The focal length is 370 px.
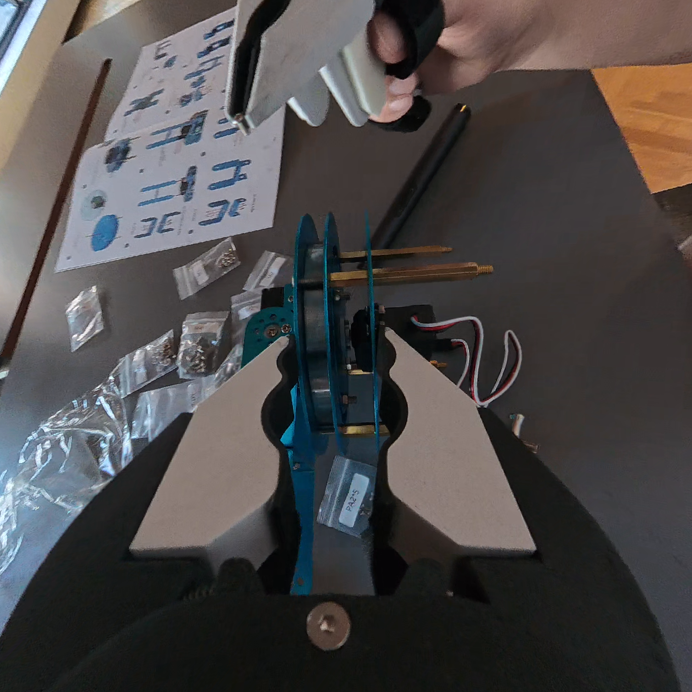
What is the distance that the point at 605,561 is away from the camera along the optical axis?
0.06 m

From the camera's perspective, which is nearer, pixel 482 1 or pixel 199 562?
pixel 199 562

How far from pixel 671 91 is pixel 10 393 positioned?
225.2 centimetres

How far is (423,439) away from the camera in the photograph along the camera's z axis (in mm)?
84

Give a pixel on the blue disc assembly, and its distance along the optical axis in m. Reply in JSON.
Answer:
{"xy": [317, 304], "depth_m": 0.144}

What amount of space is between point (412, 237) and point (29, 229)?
517 millimetres

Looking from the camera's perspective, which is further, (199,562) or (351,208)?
(351,208)

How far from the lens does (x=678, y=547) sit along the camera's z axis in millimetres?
166

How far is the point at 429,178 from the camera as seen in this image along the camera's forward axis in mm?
294

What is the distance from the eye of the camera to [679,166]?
1.39 meters

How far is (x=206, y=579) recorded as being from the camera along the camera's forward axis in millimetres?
62

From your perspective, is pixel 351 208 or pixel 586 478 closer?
pixel 586 478

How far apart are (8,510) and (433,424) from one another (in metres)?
0.38

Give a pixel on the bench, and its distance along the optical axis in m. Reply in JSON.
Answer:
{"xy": [567, 261], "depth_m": 0.240}

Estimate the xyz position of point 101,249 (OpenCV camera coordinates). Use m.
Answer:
(-0.272, -0.105, 0.415)

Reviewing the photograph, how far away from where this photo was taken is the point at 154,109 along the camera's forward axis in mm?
503

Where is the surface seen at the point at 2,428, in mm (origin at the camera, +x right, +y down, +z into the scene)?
(-332, 81, 348)

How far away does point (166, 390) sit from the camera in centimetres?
29.7

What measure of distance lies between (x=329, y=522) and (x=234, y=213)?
29.6cm
